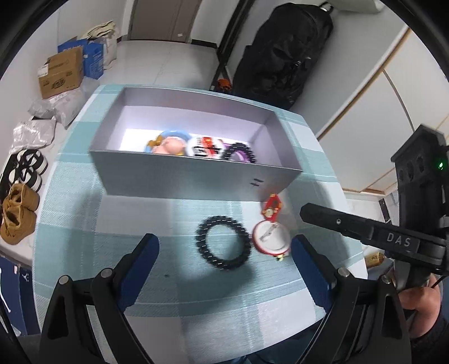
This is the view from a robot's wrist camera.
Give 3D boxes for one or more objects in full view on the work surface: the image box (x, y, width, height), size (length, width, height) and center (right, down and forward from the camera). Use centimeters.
1. red charm: [262, 194, 20, 28], [2.3, 1.5, 2.0], [5.1, 2.9, 18.1] cm

